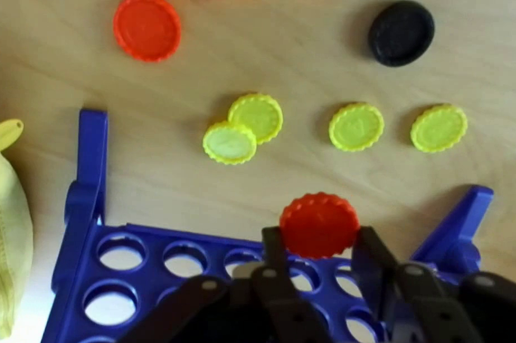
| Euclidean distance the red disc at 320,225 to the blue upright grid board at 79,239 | 5 in |
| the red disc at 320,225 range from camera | 7 in |
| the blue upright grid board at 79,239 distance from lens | 9 in |
